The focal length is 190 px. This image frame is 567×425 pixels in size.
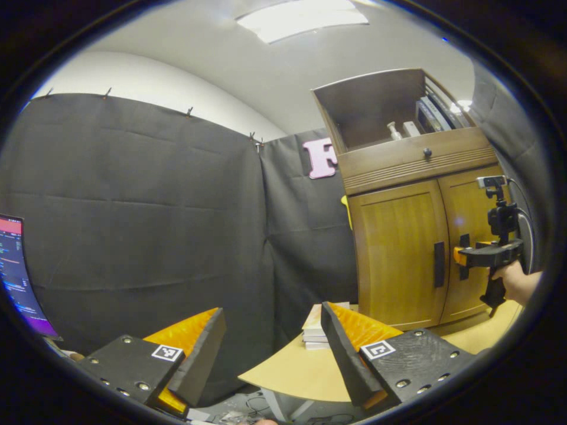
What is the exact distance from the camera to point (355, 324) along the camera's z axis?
93mm

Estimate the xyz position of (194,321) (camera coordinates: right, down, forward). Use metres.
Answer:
(-0.058, 0.083, 0.096)

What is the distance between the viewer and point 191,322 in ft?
0.31

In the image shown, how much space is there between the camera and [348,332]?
0.09m

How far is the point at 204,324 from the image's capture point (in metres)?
0.10

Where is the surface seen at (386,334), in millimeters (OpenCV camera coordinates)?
(61, 78, 74)

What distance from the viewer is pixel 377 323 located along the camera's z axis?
88mm

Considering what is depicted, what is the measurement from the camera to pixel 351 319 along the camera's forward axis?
0.10m

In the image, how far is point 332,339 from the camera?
9.1 centimetres

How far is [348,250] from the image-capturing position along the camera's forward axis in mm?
686

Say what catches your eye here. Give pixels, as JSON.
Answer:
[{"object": "lit monitor", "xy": [13, 265]}, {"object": "knob", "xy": [427, 152]}, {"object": "brown wooden shoe cabinet", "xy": [412, 171]}]

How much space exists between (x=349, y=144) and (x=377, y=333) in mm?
610
